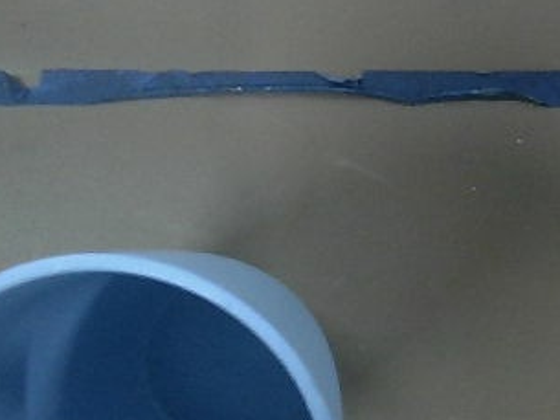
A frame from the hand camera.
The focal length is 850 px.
> Camera-to-point at (436,59) range?
The point at (436,59) appears at a camera distance of 9.1in.
> For this image, determine the depth of the point at (2,103).
The distance from the camera to the point at (2,103) is 9.8in.
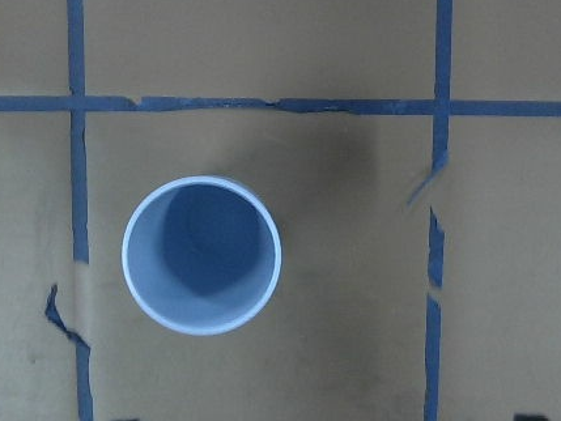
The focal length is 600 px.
> Camera-to-point at (519,353) range?
The point at (519,353) appears at a camera distance of 16.2in.
> For this image, determine the depth of the point at (335,200).
The distance from the camera to the point at (335,200) is 15.6in.
